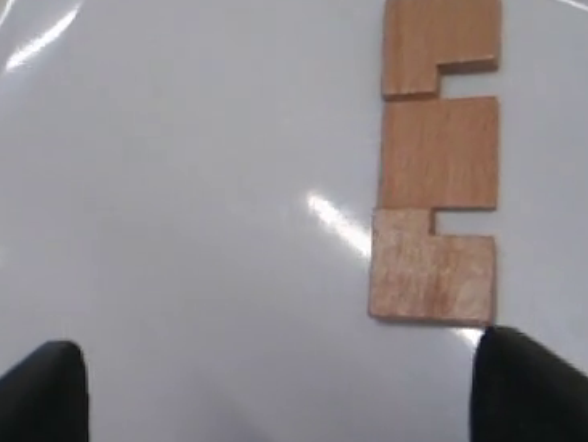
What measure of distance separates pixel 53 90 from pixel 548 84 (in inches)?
5.22

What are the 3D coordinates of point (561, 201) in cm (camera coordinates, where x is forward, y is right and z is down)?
(16.9, 5.6, -0.4)

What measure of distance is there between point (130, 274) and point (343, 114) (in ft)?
0.218

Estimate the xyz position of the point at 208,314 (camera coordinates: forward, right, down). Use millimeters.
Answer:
(190, -21, 22)

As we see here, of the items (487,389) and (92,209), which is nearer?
(487,389)

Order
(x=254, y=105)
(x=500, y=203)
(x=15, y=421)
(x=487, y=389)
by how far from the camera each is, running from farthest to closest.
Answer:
(x=254, y=105)
(x=500, y=203)
(x=487, y=389)
(x=15, y=421)

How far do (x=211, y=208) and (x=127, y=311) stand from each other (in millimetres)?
33

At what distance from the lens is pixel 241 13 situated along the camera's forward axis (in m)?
0.207

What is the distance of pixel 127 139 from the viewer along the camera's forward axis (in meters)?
0.210

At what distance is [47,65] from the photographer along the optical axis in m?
0.226

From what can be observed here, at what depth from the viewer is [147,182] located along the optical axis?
0.671 feet

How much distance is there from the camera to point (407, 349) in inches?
6.79

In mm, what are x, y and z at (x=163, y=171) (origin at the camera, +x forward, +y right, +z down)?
(204, -34, -13)

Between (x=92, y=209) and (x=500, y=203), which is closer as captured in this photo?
(x=500, y=203)

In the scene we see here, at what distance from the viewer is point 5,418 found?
0.292ft

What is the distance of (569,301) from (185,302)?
0.087m

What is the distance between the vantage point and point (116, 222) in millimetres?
205

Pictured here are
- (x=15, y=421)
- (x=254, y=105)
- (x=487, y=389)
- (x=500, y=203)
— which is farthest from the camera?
(x=254, y=105)

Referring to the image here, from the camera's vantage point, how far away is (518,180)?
17.3 centimetres

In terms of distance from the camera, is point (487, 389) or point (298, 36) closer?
point (487, 389)

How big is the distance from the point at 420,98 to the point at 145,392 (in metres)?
0.095

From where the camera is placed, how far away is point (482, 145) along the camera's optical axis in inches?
6.88

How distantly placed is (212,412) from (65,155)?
0.273 ft
